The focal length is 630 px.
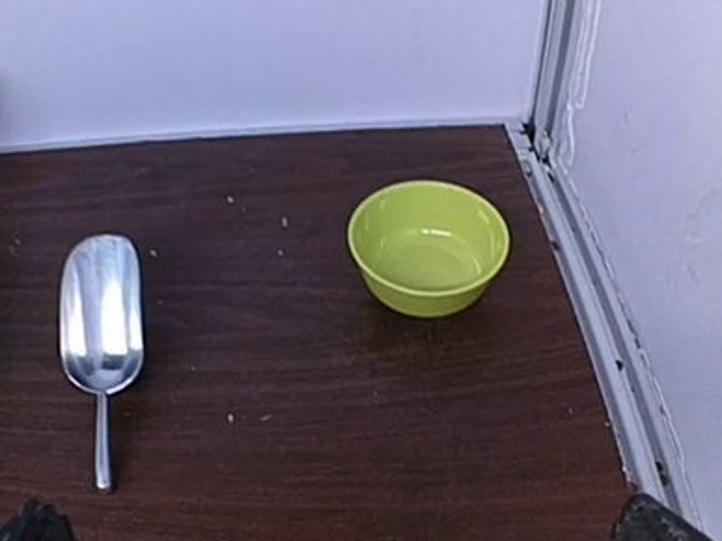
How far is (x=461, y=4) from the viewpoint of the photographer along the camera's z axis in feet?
1.816

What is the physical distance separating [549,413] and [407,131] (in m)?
0.327

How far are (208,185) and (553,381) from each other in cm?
34.5

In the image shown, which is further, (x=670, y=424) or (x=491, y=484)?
(x=670, y=424)

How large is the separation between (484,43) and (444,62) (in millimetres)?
43

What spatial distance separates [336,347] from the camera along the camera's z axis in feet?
1.444

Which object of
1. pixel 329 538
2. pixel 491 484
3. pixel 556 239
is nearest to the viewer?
pixel 329 538

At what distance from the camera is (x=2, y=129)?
1.988 ft

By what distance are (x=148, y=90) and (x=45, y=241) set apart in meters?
0.188

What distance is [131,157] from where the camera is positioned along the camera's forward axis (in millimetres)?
593

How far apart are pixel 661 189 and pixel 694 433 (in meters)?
0.181

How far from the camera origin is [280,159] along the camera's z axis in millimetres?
588

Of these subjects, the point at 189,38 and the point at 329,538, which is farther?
the point at 189,38

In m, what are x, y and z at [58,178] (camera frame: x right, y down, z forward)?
(-0.300, -0.087, 0.575)

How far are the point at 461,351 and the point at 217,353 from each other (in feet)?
0.560

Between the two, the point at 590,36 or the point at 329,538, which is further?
the point at 590,36

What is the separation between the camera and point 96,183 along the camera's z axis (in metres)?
0.569

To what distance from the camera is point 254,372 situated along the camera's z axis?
1.401 feet

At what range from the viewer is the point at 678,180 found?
41.1 cm

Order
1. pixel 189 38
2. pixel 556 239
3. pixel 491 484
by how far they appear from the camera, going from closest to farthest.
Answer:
1. pixel 491 484
2. pixel 556 239
3. pixel 189 38

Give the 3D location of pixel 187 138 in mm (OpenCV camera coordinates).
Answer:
(-175, -131, 613)

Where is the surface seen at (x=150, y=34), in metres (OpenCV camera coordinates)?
(-0.201, -0.222, 0.549)

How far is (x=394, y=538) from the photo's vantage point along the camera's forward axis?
34.7 cm
